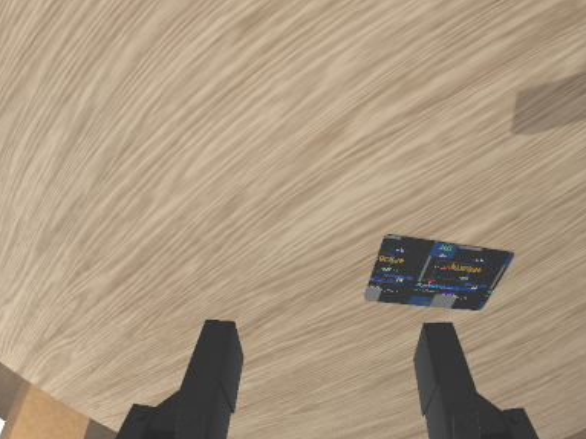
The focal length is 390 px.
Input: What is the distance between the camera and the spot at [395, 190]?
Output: Maybe 0.192 meters.
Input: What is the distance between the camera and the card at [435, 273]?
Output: Maybe 0.222 meters.
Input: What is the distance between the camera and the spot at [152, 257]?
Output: Maybe 0.231 meters.
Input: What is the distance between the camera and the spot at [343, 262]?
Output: Maybe 0.222 meters.
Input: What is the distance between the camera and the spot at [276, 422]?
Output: Maybe 0.358 meters.
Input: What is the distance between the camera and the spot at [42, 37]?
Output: Maybe 0.152 meters.
